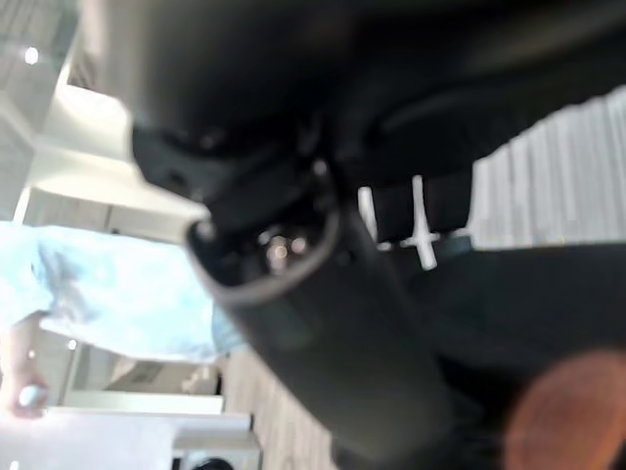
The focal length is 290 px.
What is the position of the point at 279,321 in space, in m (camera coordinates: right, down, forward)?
(-0.007, 0.017, 0.066)

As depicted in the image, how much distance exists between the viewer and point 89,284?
81.9 cm

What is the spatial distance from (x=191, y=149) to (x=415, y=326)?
0.210 ft

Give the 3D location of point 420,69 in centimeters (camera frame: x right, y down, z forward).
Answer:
(1.8, -3.0, 5.0)

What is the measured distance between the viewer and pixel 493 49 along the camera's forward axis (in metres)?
0.047

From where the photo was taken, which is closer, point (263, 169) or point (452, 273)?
point (263, 169)

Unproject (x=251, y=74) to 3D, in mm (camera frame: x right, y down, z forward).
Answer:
(-11, -30, 52)

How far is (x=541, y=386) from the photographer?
6.9cm

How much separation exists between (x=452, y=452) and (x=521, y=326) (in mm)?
36

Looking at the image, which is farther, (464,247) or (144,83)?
(464,247)

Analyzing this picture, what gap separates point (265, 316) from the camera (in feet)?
0.216

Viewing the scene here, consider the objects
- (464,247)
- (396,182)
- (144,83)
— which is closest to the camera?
(144,83)

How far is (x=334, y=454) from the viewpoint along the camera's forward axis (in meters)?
0.080

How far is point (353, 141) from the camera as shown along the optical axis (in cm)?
6.2

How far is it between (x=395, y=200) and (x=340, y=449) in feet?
0.288

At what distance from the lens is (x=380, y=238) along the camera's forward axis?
12.2 centimetres

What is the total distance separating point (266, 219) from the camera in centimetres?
6.7

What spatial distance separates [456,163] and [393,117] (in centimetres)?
2.3

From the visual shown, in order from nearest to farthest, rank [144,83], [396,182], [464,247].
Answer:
[144,83] < [396,182] < [464,247]

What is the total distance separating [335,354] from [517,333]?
0.153ft

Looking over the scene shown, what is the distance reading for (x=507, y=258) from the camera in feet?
0.280

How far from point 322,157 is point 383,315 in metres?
0.038

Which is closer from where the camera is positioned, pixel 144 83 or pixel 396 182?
pixel 144 83
